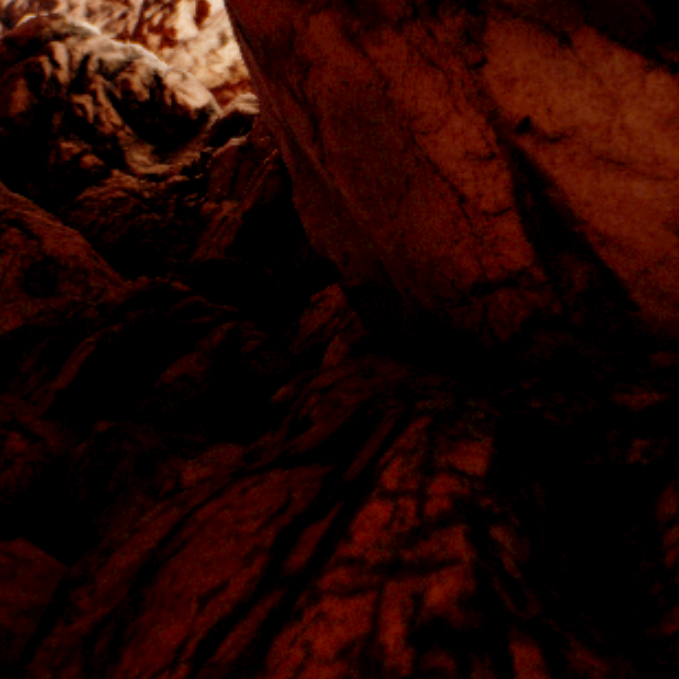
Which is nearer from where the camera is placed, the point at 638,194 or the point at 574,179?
the point at 638,194

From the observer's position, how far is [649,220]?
645 cm

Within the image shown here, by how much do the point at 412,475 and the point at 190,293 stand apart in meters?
15.7

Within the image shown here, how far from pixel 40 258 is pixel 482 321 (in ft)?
61.0

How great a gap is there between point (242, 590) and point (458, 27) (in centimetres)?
539

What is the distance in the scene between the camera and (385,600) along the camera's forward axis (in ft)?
14.6

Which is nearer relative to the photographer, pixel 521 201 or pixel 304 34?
pixel 521 201

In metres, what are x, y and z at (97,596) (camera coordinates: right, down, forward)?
(-2.30, 2.42, 7.77)

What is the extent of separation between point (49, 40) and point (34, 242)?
16.4 meters

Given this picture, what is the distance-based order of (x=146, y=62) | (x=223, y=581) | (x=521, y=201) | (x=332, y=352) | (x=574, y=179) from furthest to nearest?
(x=146, y=62) → (x=332, y=352) → (x=521, y=201) → (x=574, y=179) → (x=223, y=581)

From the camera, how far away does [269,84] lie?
33.8 feet

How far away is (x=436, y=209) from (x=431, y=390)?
7.50ft

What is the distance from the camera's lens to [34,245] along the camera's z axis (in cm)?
2418

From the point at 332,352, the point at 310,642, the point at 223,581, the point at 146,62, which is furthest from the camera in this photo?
the point at 146,62

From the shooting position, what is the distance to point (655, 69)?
5.45 metres

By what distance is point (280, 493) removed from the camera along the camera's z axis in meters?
6.89

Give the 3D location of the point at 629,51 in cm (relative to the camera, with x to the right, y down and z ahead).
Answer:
(249, -247, 549)

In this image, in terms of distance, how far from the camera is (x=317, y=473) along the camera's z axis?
677 centimetres

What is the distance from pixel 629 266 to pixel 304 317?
15.6 metres

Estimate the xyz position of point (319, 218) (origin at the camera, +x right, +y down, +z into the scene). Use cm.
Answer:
(-33, -229, 1290)

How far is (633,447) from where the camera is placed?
5.52 m

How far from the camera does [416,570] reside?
4480mm

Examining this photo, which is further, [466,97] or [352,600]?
[466,97]
